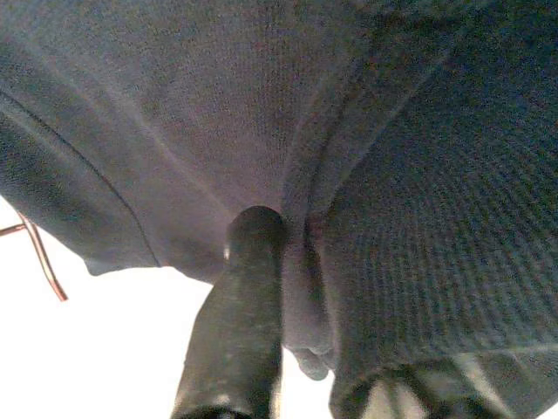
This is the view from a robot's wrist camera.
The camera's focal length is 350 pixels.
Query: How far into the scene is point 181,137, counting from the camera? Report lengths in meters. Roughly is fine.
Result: I'd say 0.10 m.
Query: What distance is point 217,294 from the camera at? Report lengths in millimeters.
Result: That's 66 mm.
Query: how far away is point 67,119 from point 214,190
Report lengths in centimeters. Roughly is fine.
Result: Roughly 6 cm.
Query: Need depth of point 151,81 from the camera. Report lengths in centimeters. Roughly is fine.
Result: Estimated at 8 cm.
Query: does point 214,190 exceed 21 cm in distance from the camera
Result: No
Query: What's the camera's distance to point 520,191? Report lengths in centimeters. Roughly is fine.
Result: I'd estimate 6 cm.
